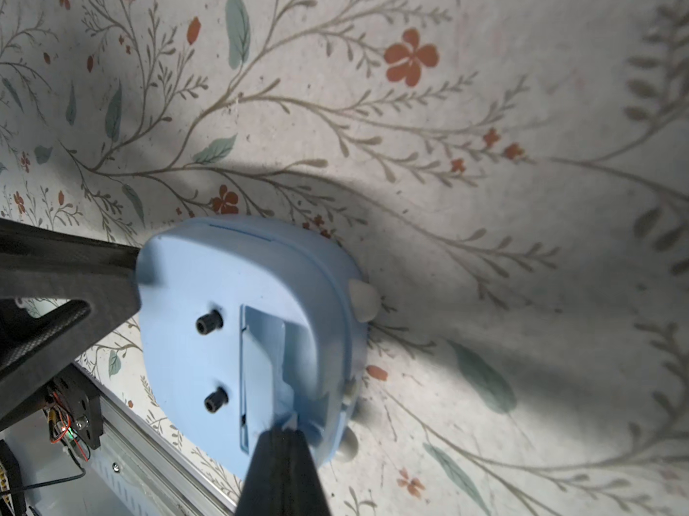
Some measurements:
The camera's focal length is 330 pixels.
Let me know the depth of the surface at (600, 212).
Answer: Somewhere near 9.5 cm.
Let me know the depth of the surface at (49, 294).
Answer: Somewhere near 9.0 cm.
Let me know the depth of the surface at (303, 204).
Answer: Somewhere near 12.8 cm.
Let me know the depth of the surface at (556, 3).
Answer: Somewhere near 8.8 cm.
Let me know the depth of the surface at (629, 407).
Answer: Somewhere near 10.4 cm.
